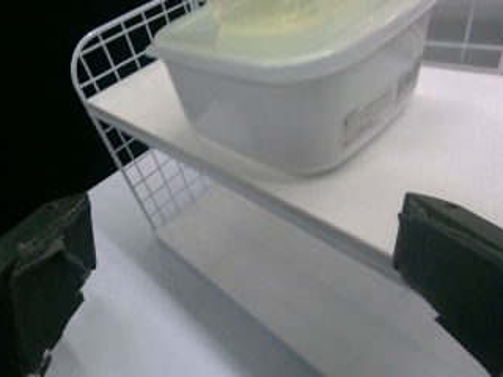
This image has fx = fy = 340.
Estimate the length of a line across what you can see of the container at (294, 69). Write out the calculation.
Real size ≈ 12.8 cm
Edge pixels: (175, 87), (414, 87)
Size in pixels = 414 − 175 = 239 px
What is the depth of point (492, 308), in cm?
6.6
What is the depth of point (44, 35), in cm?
94.9
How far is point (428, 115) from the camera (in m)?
0.184
